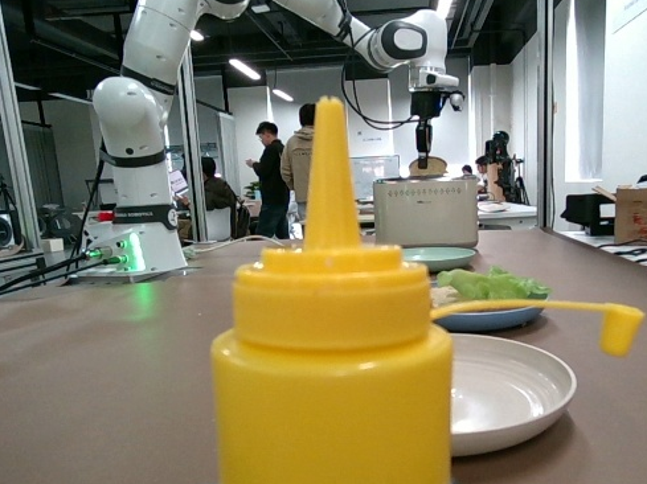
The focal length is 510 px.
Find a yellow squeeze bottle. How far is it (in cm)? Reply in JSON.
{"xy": [332, 365], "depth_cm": 8.9}
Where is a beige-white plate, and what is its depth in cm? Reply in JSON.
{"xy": [512, 388], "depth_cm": 39.2}
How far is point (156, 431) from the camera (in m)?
0.362
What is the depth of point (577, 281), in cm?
83.2
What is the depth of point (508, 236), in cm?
152.5
